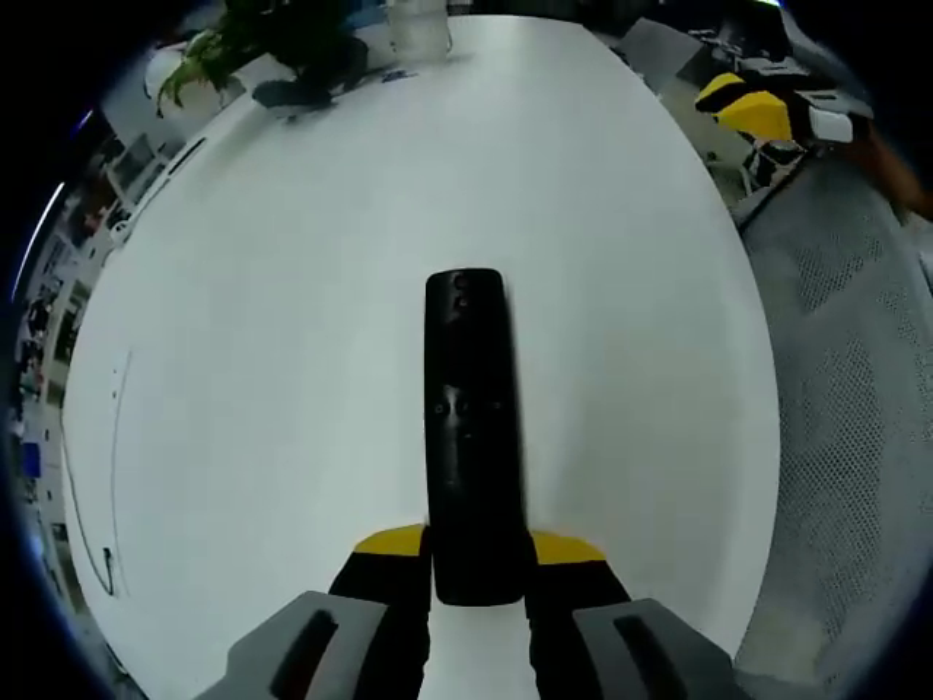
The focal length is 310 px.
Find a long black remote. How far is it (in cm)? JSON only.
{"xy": [481, 540], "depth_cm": 10.3}
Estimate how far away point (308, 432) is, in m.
0.14
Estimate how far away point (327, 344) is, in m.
0.15
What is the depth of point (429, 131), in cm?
20.6
